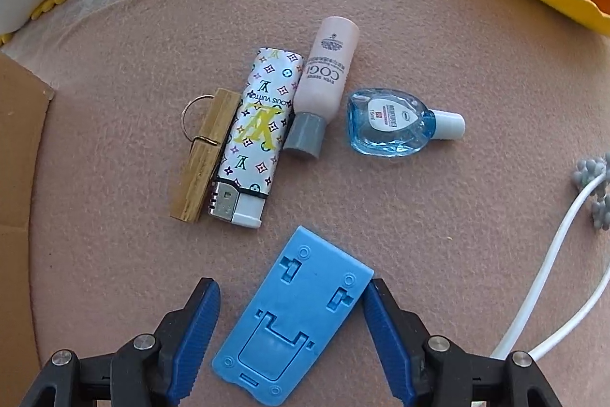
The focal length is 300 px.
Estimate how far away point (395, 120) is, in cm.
11.4
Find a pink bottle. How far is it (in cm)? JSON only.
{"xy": [322, 81], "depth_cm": 11.7}
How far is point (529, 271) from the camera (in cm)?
11.6
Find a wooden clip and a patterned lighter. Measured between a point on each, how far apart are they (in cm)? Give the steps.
Wooden clip: at (190, 192), depth ≈ 11.9 cm
Patterned lighter: at (255, 140), depth ≈ 12.1 cm
Difference in the image plane ≈ 3.4 cm
Depth difference = 12.1 - 11.9 = 0.2 cm
Straight-line distance = √(difference in the image plane² + depth difference²) = √(3.4² + 0.2²) = 3.4 cm
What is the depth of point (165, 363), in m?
0.067
